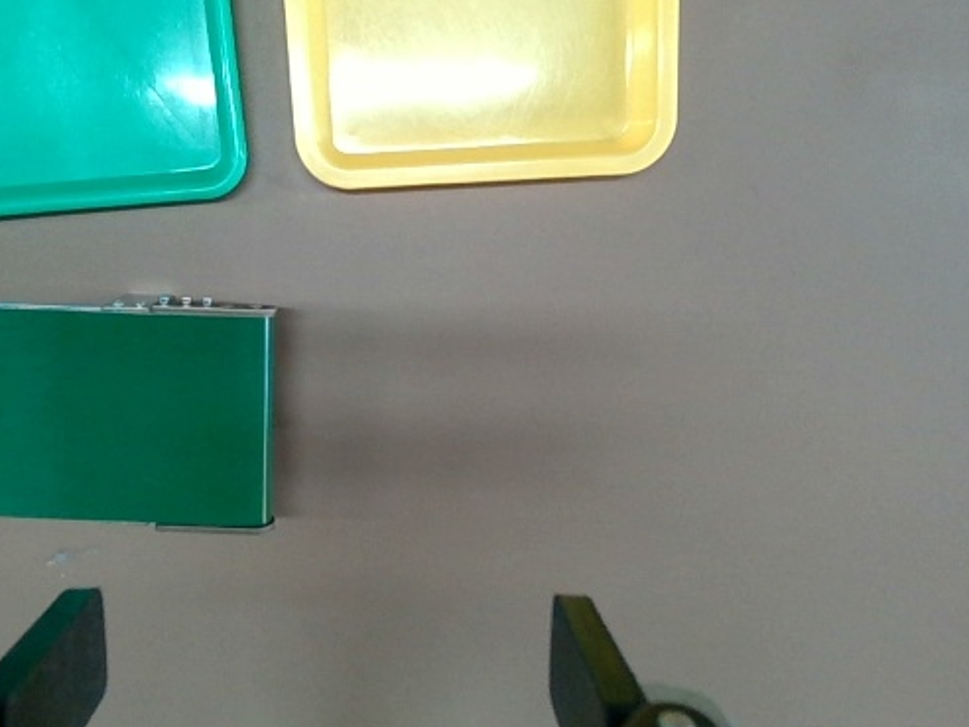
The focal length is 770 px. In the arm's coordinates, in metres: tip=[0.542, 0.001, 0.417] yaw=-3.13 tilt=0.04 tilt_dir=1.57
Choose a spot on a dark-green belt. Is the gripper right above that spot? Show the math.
Dark-green belt: at (6, 410)
Spot straight below the gripper: (365, 328)
Error right in the picture ~ -0.244 m
Error up in the picture ~ -0.044 m
Picture right, in the arm's axes = (cos(yaw), sin(yaw)) = (cos(-3.13), sin(-3.13)) = (-1.000, -0.012)
Picture up, in the arm's axes = (-sin(yaw), cos(yaw)) = (0.012, -1.000)
Move = error right * picture right + error up * picture up = -0.244 * (-1.000, -0.012) + (-0.044) * (0.012, -1.000) = (0.243, 0.047) m
New position = tip + move = (0.542, 0.001) + (0.243, 0.047) = (0.785, 0.048) m
Length of the move = sqrt(0.243**2 + 0.047**2) = 0.248 m
Lined up (within 0.02 m)? 0.248 >= 0.02, so no
